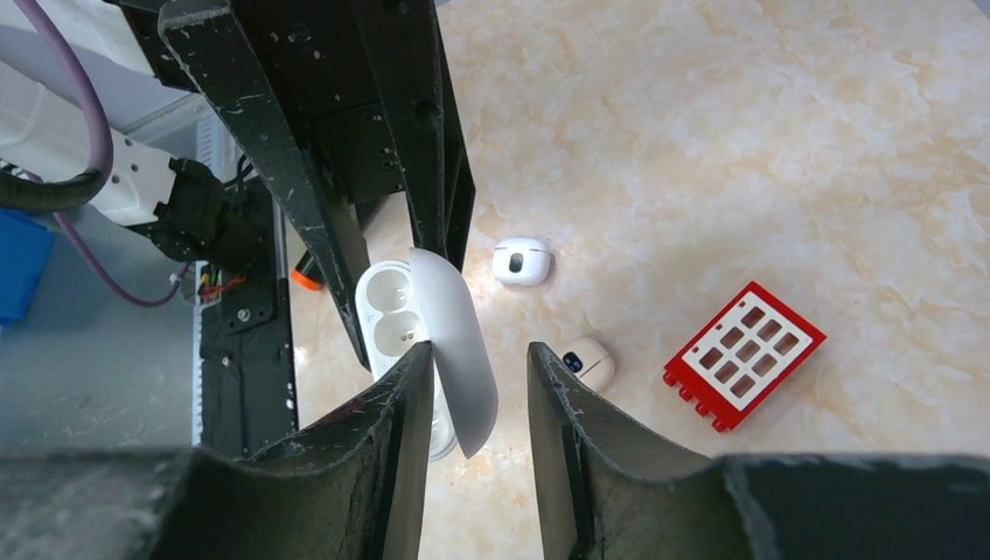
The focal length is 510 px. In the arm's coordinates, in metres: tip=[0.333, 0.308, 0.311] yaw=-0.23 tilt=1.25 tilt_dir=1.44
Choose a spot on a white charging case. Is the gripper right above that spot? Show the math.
White charging case: pixel (521, 259)
Where the gripper would land: (482, 353)
Offset right in the image: about -0.050 m (as if seen from straight overhead; perspective puts the point's pixel right of the landing spot)
Offset up in the image: about 0.152 m
Image right, in the arm's axes = (cos(yaw), sin(yaw)) = (cos(-0.23), sin(-0.23)) = (0.974, -0.228)
Image up, in the arm's axes = (-sin(yaw), cos(yaw)) = (0.228, 0.974)
Move = offset right * image right + offset up * image up = -0.050 * (0.974, -0.228) + 0.152 * (0.228, 0.974) = (-0.014, 0.159) m
Target = tip + move = (0.333, 0.308) + (-0.014, 0.159) = (0.319, 0.467) m
Length of the move = sqrt((-0.014)^2 + 0.159^2) = 0.160 m
Lined up (within 0.02 m)? 0.160 >= 0.02, so no
